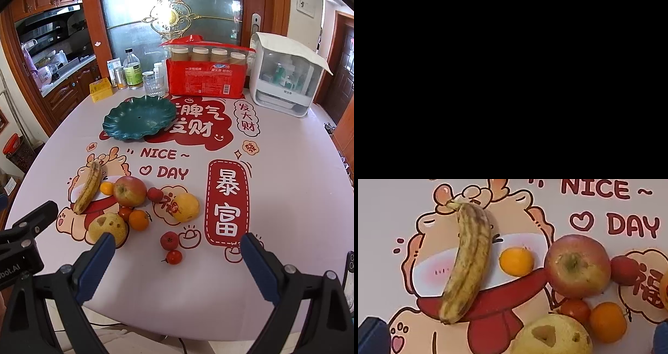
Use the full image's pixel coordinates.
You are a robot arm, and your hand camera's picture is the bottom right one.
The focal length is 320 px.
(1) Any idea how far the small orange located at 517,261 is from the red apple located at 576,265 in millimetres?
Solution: 66 mm
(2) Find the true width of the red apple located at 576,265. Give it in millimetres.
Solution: 62 mm
